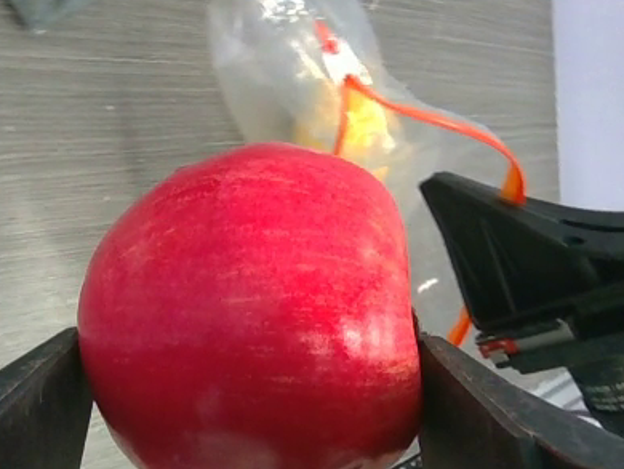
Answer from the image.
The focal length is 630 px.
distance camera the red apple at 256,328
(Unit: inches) About 4.2 inches.
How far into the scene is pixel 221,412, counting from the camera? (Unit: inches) About 4.2 inches.
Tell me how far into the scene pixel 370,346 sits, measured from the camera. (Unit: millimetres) About 112 millimetres.
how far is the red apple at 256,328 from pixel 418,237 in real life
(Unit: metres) About 0.480 metres.
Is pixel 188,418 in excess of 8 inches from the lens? No.
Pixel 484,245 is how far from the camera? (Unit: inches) About 12.5 inches.
